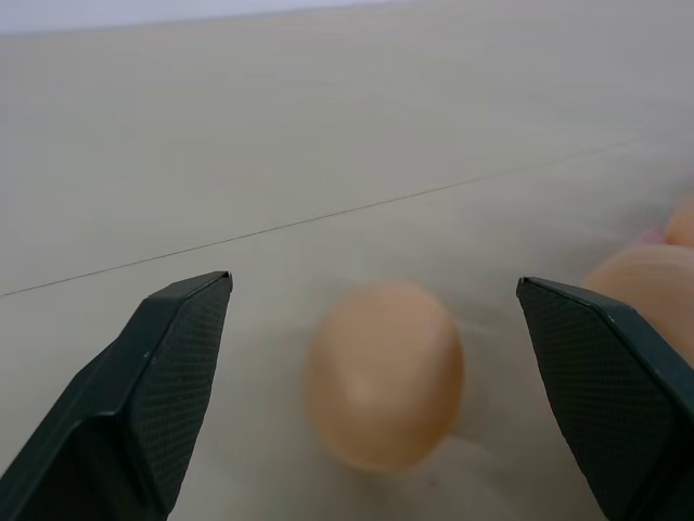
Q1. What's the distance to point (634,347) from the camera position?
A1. 6.4 cm.

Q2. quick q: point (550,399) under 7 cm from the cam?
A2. Nope.

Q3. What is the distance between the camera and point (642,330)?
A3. 6.8 cm.

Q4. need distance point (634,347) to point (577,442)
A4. 2.6 cm.

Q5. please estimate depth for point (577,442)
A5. 7.9 cm.

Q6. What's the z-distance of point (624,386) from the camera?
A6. 6.7 cm.

